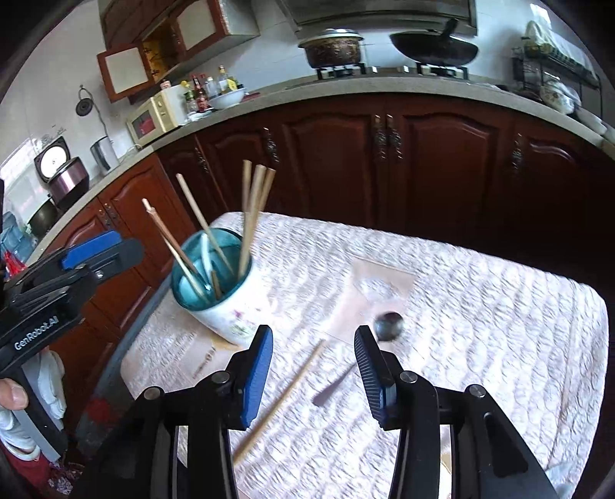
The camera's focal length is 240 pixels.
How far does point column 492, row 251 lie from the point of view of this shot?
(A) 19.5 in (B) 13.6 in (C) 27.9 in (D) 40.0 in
(C) 27.9 in
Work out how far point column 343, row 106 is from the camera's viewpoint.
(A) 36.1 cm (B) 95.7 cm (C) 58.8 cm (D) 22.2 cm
(C) 58.8 cm
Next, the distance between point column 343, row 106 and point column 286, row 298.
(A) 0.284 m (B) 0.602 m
(B) 0.602 m
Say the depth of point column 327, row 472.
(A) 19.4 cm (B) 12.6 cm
(A) 19.4 cm
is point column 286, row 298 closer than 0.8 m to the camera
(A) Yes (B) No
(A) Yes
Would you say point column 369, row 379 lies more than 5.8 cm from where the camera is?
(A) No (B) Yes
(B) Yes
